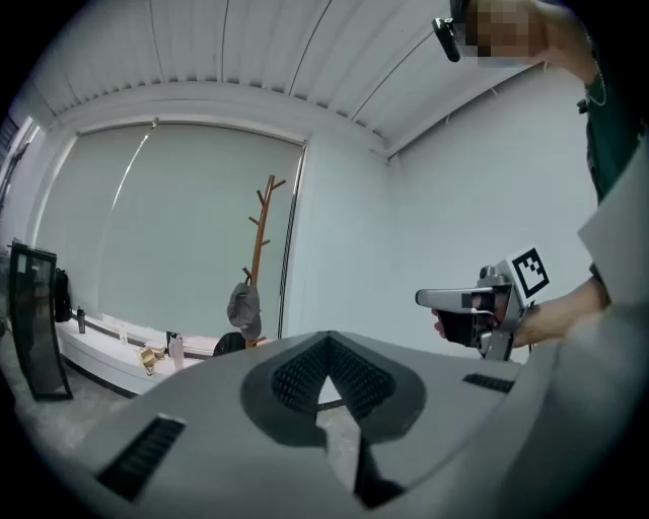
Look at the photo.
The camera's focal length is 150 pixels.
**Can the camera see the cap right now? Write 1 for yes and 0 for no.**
1

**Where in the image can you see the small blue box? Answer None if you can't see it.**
None

